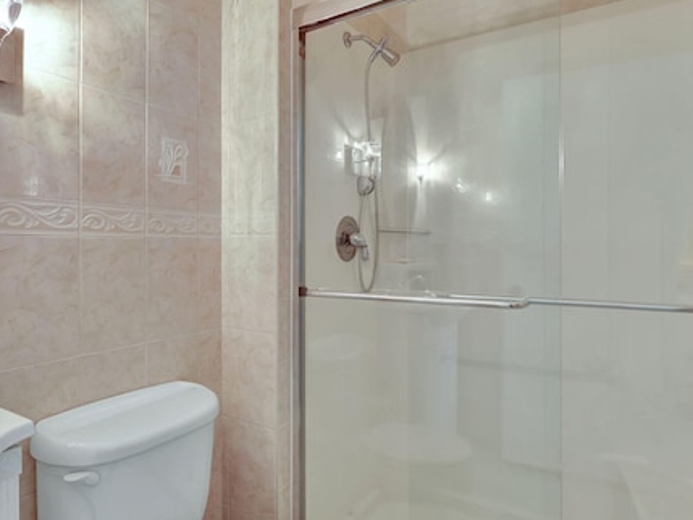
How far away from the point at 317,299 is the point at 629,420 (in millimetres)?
1188

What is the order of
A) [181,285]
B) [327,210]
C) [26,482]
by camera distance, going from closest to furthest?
1. [26,482]
2. [181,285]
3. [327,210]

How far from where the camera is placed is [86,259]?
1087 mm

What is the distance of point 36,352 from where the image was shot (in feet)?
3.28

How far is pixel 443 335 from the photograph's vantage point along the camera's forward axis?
1.54 m

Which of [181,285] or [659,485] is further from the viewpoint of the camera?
[659,485]

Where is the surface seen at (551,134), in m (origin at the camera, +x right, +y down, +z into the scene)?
(0.57, -0.36, 1.37)

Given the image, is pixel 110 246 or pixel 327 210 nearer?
pixel 110 246

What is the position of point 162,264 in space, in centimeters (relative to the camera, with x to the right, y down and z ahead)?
(-52, 1, 128)

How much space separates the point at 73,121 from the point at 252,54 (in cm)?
62

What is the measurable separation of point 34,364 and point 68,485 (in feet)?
0.89

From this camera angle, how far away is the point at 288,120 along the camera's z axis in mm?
1473

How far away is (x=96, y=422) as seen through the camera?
104 cm

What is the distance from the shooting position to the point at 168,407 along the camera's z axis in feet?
3.75

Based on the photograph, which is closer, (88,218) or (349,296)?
(88,218)

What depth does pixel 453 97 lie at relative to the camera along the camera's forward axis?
4.89 feet

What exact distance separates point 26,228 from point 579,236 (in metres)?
1.80

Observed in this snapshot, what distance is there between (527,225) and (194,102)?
3.43ft

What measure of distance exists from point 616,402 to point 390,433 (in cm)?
83

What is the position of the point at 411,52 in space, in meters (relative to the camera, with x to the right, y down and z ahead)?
(0.20, -0.66, 1.50)

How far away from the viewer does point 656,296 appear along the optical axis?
1739mm

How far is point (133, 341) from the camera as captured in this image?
47.6 inches

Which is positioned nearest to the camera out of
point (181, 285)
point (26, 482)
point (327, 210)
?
point (26, 482)
